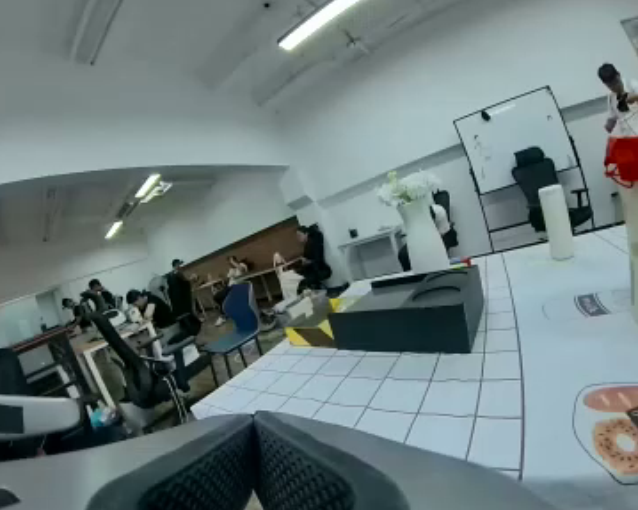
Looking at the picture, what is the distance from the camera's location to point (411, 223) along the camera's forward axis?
2.094 ft

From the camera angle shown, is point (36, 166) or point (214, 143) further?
point (214, 143)

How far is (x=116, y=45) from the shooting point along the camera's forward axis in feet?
6.165

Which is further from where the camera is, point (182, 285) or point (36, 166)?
point (182, 285)

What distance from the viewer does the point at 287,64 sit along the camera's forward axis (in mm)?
3346

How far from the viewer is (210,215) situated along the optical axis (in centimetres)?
560.0

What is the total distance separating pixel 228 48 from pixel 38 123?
7.470ft

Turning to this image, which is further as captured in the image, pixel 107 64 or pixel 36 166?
pixel 107 64

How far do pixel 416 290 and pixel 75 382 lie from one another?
86.87 inches

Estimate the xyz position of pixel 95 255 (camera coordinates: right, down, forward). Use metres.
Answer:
(-4.818, -0.096, 4.584)

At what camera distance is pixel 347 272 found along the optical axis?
3.976 m

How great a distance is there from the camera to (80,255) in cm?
432.3

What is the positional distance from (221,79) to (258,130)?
3.075 ft

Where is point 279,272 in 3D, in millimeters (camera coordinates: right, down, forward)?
(-604, 275, 4162)

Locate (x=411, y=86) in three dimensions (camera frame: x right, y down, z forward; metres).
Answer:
(1.253, -2.156, 3.245)

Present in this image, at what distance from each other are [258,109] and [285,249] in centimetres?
239.3

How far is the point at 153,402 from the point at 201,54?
144.16 inches

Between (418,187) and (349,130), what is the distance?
11.854ft

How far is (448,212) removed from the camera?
3365 millimetres

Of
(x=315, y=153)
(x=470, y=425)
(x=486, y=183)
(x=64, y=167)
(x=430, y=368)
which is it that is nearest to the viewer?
(x=470, y=425)

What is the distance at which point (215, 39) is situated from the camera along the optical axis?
2533 mm

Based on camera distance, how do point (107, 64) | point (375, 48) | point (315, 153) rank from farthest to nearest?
point (315, 153)
point (375, 48)
point (107, 64)

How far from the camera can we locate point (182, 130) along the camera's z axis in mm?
2620
